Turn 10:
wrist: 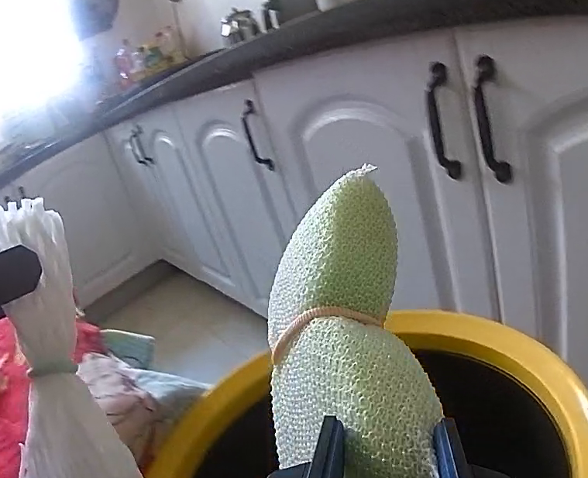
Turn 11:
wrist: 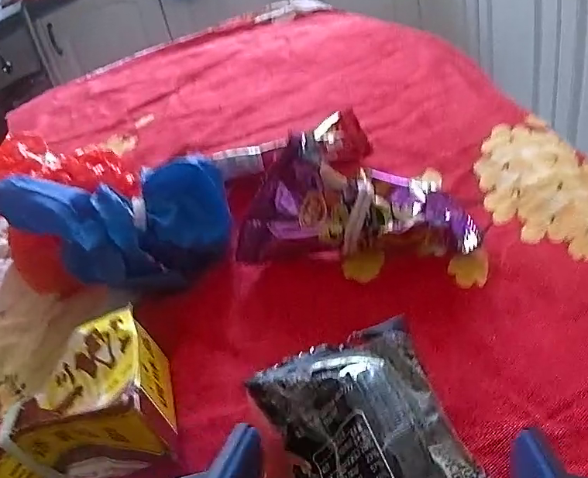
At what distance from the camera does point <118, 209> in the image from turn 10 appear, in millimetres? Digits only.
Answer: 1833
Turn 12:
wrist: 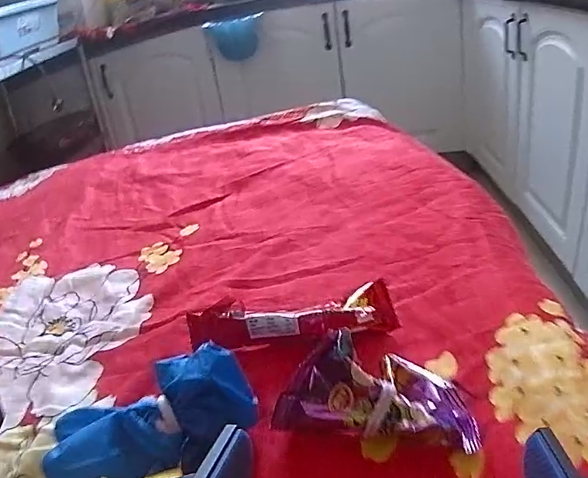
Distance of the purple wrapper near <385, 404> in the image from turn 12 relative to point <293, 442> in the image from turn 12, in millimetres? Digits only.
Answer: 49
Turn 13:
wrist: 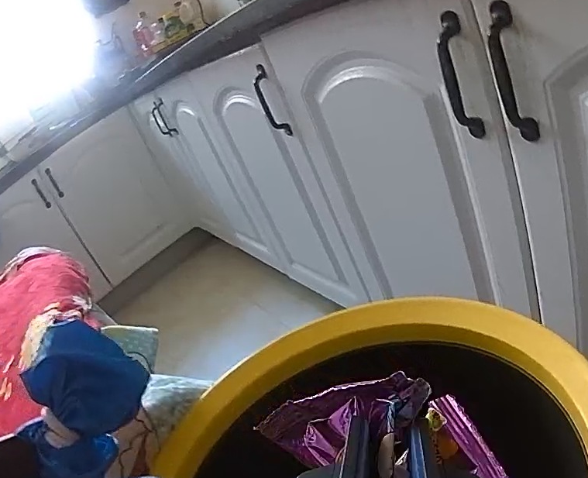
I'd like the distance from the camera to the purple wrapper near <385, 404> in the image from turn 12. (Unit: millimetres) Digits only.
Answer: 181
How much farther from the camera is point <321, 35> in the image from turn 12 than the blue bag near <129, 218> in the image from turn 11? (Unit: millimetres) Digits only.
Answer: 1301
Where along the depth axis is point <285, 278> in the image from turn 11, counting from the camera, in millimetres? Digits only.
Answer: 181
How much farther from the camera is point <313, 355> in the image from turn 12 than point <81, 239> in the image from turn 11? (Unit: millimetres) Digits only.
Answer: 30
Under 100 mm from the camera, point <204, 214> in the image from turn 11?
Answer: no
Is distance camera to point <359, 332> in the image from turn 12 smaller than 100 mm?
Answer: no
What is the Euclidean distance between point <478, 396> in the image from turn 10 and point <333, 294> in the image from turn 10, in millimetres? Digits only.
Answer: 201
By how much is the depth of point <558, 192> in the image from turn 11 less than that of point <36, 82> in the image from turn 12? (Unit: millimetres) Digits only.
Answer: 1342
